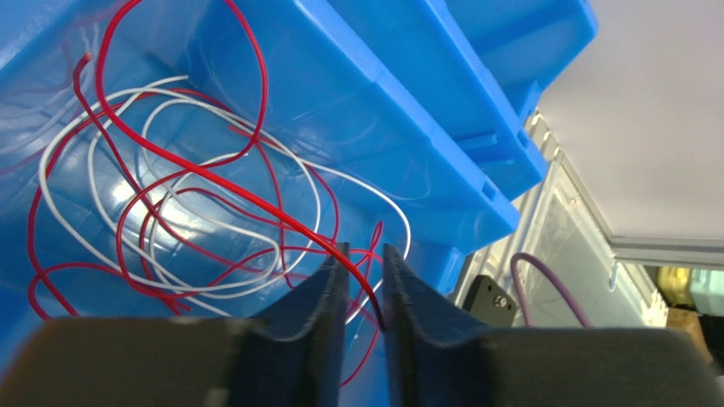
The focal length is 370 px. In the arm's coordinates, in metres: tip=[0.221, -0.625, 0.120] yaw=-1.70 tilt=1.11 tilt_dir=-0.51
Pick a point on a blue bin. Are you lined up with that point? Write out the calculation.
Blue bin: pixel (357, 93)
Spot straight below the gripper: (270, 250)
Error right in the picture ≈ -0.002 m
Error up in the picture ≈ 0.068 m
Picture right, in the arm's axes = (cos(yaw), sin(yaw)) = (cos(-1.70), sin(-1.70)) = (-0.129, -0.992)
Picture up, in the arm's axes = (-sin(yaw), cos(yaw)) = (0.992, -0.129)
Move = error right × picture right + error up × picture up = -0.002 × (-0.129, -0.992) + 0.068 × (0.992, -0.129) = (0.068, -0.007) m
Target = tip + move = (0.221, -0.625) + (0.068, -0.007) = (0.289, -0.632) m
Length of the move = √(0.068² + (-0.007)²) = 0.068 m
Lined up (within 0.02 m)? 0.068 ≥ 0.02, so no
